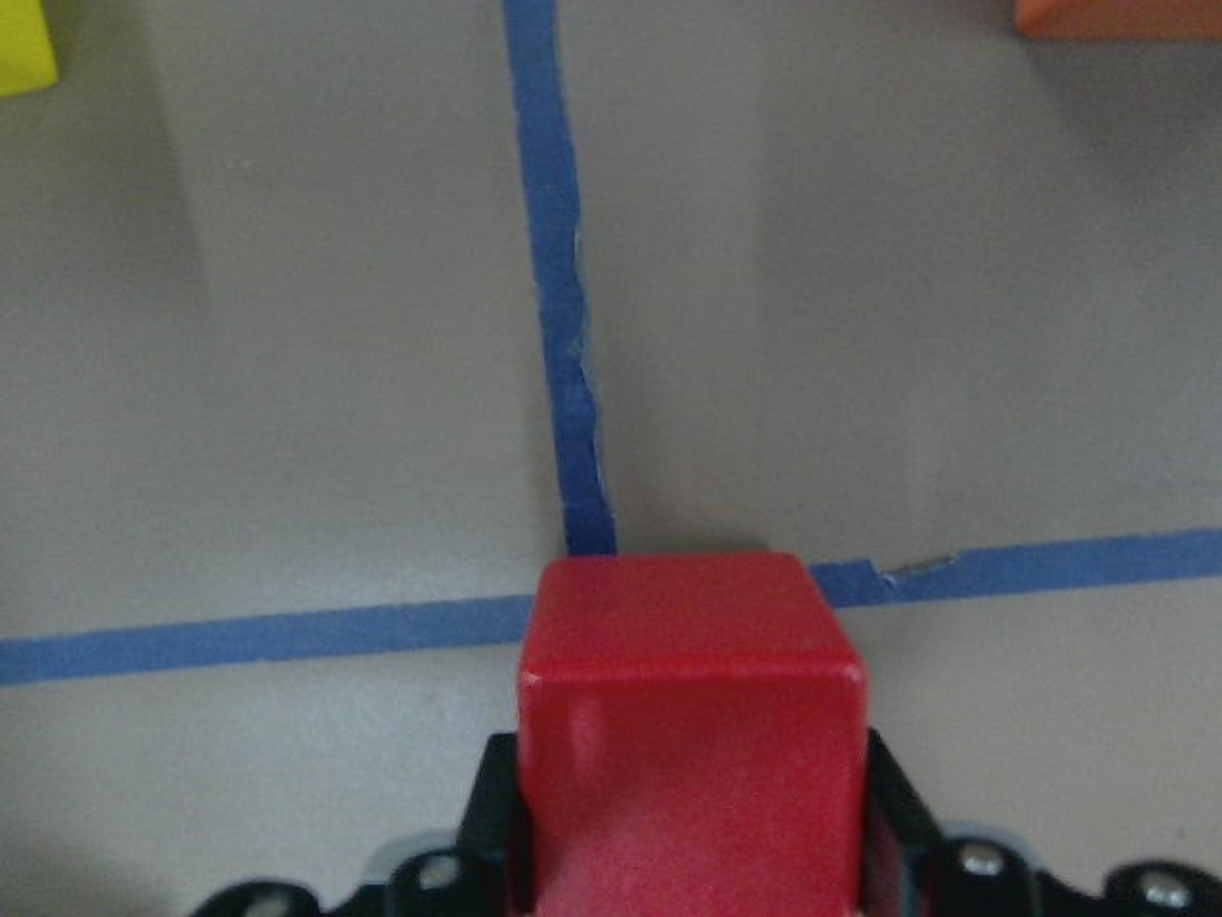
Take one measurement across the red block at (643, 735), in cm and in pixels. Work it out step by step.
Physical span ≈ 4.9 cm
Edges: (520, 735), (863, 735)
Span in the image = 863 - 520 = 343 px
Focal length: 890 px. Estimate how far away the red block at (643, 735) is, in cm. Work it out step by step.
Depth = focal length · physical span / span in the image = 890 · 4.9 / 343 = 12.7 cm
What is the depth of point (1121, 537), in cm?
17.1
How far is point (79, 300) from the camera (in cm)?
17.0
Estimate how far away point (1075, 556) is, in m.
0.172
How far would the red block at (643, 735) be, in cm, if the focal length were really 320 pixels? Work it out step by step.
Depth = focal length · physical span / span in the image = 320 · 4.9 / 343 = 4.6 cm
